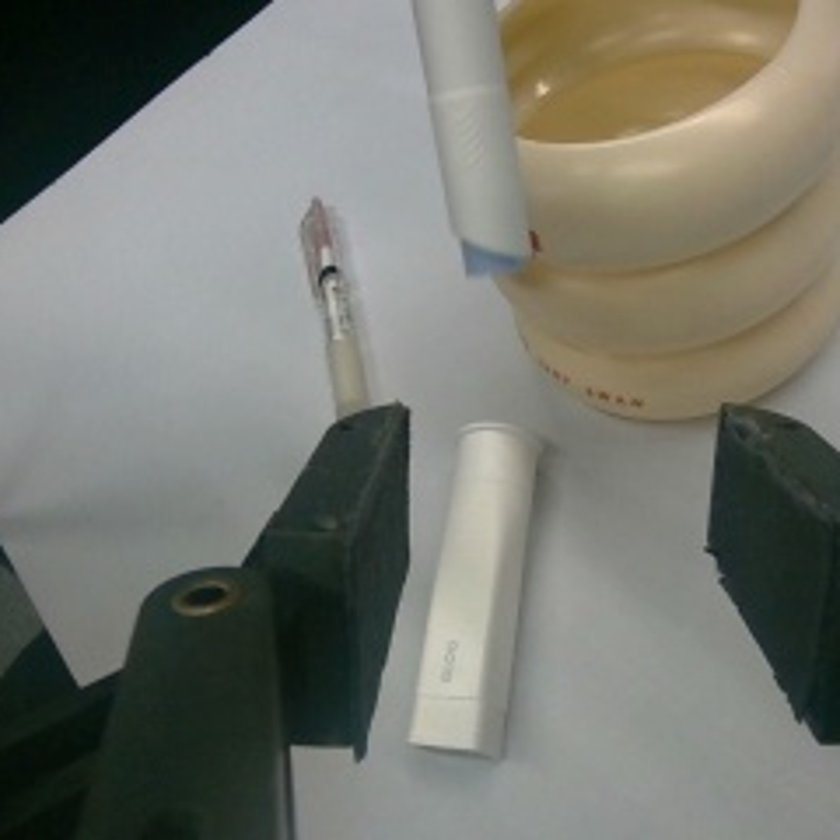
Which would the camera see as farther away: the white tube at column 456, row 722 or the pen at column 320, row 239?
the pen

